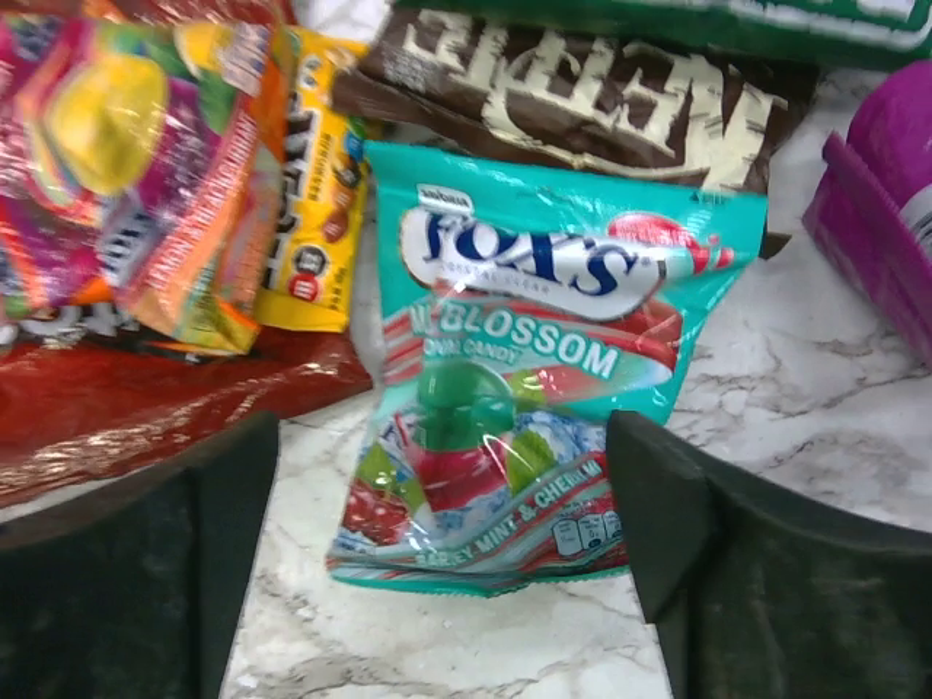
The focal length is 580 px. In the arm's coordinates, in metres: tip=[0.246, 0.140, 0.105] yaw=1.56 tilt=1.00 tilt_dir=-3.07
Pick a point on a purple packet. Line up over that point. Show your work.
Purple packet: pixel (868, 217)
Going straight down, the gripper lands at: (461, 421)
Gap right in the image ≈ 0.128 m
Gap up in the image ≈ 0.061 m
Image right, in the arm's axes = (cos(yaw), sin(yaw)) = (cos(1.56), sin(1.56)) = (0.011, 1.000)
Image up, in the arm's axes = (-sin(yaw), cos(yaw)) = (-1.000, 0.011)
Move = gap right * image right + gap up * image up = 0.128 * (0.011, 1.000) + 0.061 * (-1.000, 0.011) = (-0.060, 0.129) m
Target = tip + move = (0.246, 0.140) + (-0.060, 0.129) = (0.186, 0.269) m
Distance to move = sqrt((-0.060)^2 + 0.129^2) = 0.142 m
Lined up before the move (within 0.02 m)? 0.142 >= 0.02, so no
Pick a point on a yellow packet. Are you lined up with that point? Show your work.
Yellow packet: pixel (306, 294)
Going straight down, the gripper lands at: (461, 421)
Gap right in the image ≈ -0.060 m
Gap up in the image ≈ 0.047 m
Image right, in the arm's axes = (cos(yaw), sin(yaw)) = (cos(1.56), sin(1.56)) = (0.011, 1.000)
Image up, in the arm's axes = (-sin(yaw), cos(yaw)) = (-1.000, 0.011)
Move = gap right * image right + gap up * image up = -0.060 * (0.011, 1.000) + 0.047 * (-1.000, 0.011) = (-0.048, -0.059) m
Target = tip + move = (0.246, 0.140) + (-0.048, -0.059) = (0.198, 0.081) m
Distance to move = sqrt((-0.048)^2 + (-0.059)^2) = 0.076 m
Lined up (within 0.02 m)? 0.076 >= 0.02, so no
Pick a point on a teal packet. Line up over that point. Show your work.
Teal packet: pixel (551, 294)
Going straight down, the gripper lands at: (461, 421)
Gap right in the image ≈ 0.030 m
Gap up in the image ≈ 0.040 m
Image right, in the arm's axes = (cos(yaw), sin(yaw)) = (cos(1.56), sin(1.56)) = (0.011, 1.000)
Image up, in the arm's axes = (-sin(yaw), cos(yaw)) = (-1.000, 0.011)
Move = gap right * image right + gap up * image up = 0.030 * (0.011, 1.000) + 0.040 * (-1.000, 0.011) = (-0.040, 0.030) m
Target = tip + move = (0.246, 0.140) + (-0.040, 0.030) = (0.206, 0.170) m
Distance to move = sqrt((-0.040)^2 + 0.030^2) = 0.050 m
Lined up before the move (within 0.02 m)? 0.050 >= 0.02, so no
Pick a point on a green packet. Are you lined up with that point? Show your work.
Green packet: pixel (884, 35)
Going straight down, the gripper lands at: (461, 421)
Gap right in the image ≈ 0.138 m
Gap up in the image ≈ 0.120 m
Image right, in the arm's axes = (cos(yaw), sin(yaw)) = (cos(1.56), sin(1.56)) = (0.011, 1.000)
Image up, in the arm's axes = (-sin(yaw), cos(yaw)) = (-1.000, 0.011)
Move = gap right * image right + gap up * image up = 0.138 * (0.011, 1.000) + 0.120 * (-1.000, 0.011) = (-0.118, 0.139) m
Target = tip + move = (0.246, 0.140) + (-0.118, 0.139) = (0.128, 0.279) m
Distance to move = sqrt((-0.118)^2 + 0.139^2) = 0.182 m
Lined up (within 0.02 m)? 0.182 >= 0.02, so no
